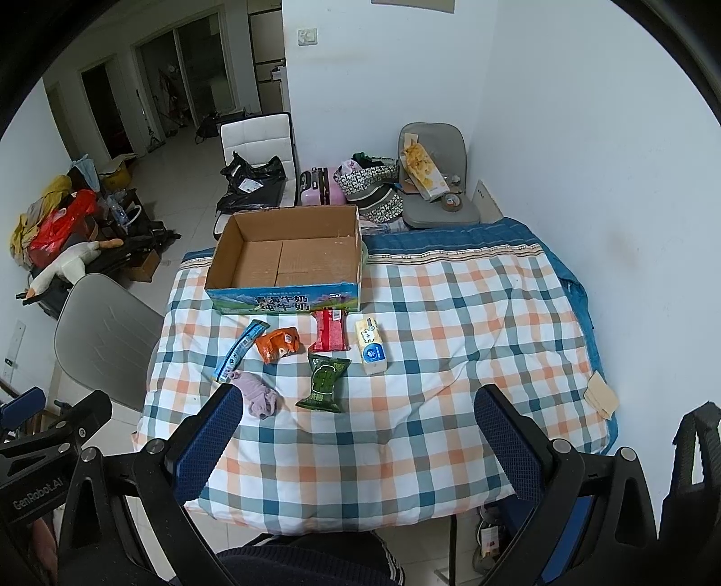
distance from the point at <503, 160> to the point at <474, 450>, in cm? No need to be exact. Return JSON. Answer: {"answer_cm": 115}
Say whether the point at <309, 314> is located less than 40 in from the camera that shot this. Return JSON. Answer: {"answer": true}
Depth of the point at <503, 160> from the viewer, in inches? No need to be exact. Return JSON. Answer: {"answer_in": 39}
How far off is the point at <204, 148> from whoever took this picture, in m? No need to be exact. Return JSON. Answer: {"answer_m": 2.70}
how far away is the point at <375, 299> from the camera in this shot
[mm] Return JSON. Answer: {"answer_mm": 624}
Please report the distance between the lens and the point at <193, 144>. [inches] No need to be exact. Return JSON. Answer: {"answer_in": 112}
